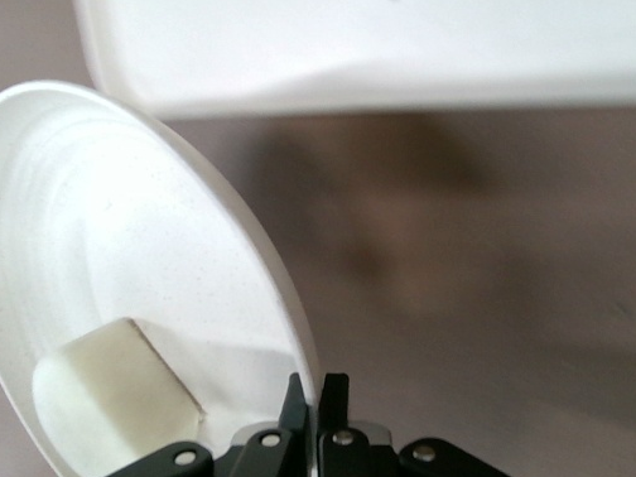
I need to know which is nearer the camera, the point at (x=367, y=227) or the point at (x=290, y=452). the point at (x=290, y=452)
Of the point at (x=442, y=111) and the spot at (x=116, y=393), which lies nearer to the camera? the point at (x=442, y=111)
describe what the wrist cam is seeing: A black gripper is pinching the rim of a tilted white bowl with a pale, blocky item inside, and a white tray-like object sits behind it on a brownish surface.
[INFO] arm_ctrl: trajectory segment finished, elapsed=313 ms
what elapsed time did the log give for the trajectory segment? The log gives an elapsed time of 313 ms.
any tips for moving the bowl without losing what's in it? Keep a firm grip on the rim and move slowly, without tipping it further, so the item inside doesn't slide out.
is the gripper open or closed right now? Closed on the bowl's rim
